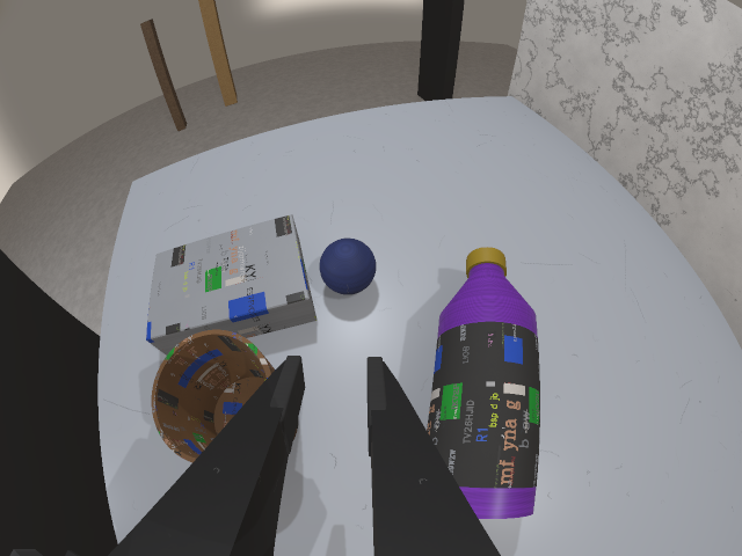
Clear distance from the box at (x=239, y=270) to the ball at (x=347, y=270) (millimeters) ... 11 mm
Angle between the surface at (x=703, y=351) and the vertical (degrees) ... 90°
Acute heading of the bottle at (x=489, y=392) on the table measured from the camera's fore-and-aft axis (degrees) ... 11°
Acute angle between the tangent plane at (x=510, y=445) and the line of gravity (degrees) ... 82°
